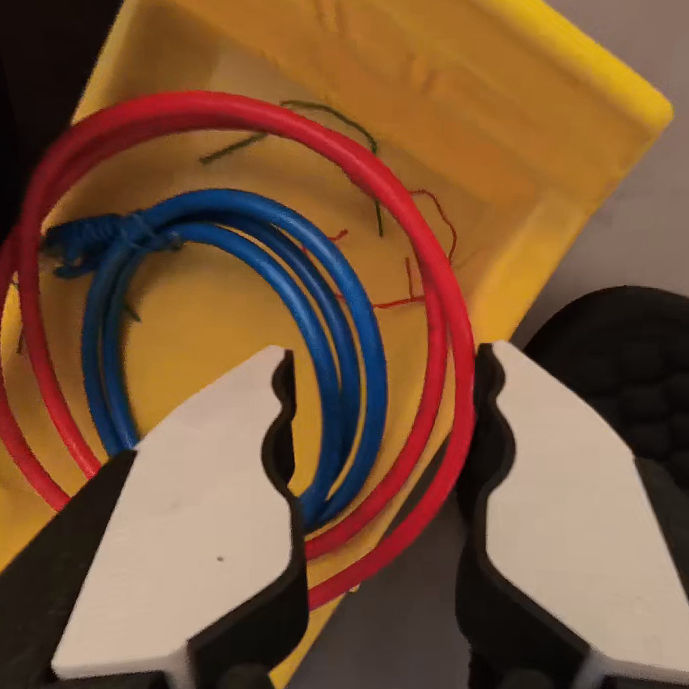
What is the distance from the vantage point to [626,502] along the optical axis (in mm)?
78

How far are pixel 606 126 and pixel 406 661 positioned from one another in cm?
22.5

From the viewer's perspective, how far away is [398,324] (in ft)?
0.65

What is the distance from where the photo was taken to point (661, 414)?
18.6 cm

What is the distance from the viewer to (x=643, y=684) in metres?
0.05

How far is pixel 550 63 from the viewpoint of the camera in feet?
0.31

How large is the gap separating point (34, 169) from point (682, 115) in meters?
0.21

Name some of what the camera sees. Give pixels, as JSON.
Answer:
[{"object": "coiled red cord", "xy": [418, 243]}, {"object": "coiled blue cord", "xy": [341, 299]}]

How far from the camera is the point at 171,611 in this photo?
6.6 centimetres

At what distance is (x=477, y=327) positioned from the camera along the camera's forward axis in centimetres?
15.2

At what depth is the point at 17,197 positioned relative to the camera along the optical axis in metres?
0.18

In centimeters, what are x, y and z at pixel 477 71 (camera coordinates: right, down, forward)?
(2.8, -5.4, 11.2)

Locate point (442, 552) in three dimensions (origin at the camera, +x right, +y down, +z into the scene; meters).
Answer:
(0.043, 0.089, 0.220)
